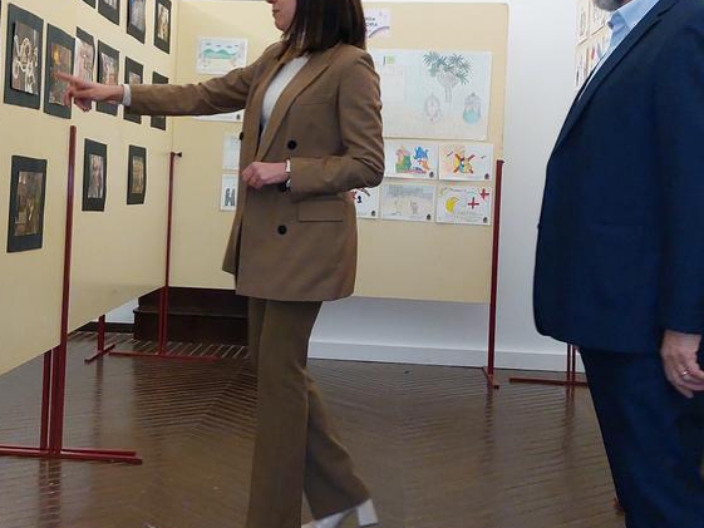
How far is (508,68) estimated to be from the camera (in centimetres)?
748

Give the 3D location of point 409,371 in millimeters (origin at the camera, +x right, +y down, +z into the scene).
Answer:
(387, 743, 7101)

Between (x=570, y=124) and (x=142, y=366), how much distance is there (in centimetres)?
462

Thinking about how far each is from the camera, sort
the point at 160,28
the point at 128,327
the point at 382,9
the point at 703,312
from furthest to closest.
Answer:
the point at 128,327
the point at 382,9
the point at 160,28
the point at 703,312

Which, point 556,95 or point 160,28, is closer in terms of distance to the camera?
point 160,28

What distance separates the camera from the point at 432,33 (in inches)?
265

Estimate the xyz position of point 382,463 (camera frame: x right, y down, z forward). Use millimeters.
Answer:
(124, 872, 4495)

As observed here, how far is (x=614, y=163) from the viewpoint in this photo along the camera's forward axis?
222 cm

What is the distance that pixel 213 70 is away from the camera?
6.56 m

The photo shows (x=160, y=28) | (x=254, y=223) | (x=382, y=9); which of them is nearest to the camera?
(x=254, y=223)

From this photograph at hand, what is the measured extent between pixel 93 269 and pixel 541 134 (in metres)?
4.07

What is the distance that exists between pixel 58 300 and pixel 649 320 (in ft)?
7.96

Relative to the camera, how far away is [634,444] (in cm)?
224

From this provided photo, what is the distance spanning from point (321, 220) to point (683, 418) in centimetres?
113

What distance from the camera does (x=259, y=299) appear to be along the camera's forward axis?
10.1 feet

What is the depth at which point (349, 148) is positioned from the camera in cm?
290

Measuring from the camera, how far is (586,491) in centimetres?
428

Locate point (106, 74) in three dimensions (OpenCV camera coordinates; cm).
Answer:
(-109, -84, 437)

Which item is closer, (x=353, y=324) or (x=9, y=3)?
(x=9, y=3)

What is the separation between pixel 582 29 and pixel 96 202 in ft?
11.4

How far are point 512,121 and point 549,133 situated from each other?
0.90 ft

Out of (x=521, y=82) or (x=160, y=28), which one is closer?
(x=160, y=28)

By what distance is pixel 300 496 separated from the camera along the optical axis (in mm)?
3085
